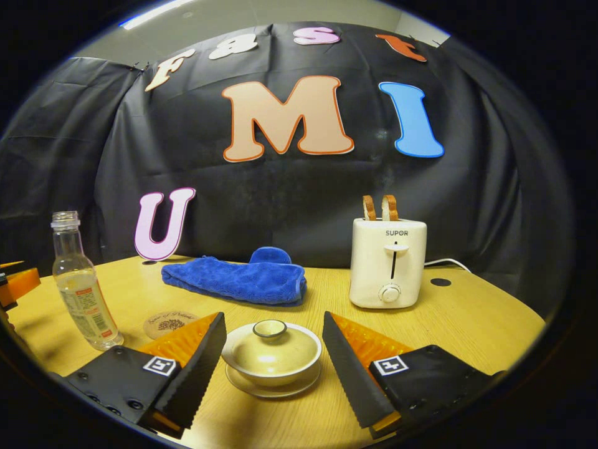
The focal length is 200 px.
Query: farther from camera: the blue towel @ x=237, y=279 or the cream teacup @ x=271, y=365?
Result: the blue towel
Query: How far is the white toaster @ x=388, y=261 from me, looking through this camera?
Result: around 11.5 inches
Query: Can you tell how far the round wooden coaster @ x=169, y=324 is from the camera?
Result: around 8.7 inches
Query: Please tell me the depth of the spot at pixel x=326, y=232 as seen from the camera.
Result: around 22.0 inches
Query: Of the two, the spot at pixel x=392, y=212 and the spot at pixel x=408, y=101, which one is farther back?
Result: the spot at pixel x=408, y=101
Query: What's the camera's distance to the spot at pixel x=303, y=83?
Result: around 18.0 inches
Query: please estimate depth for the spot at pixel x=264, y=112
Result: around 19.0 inches
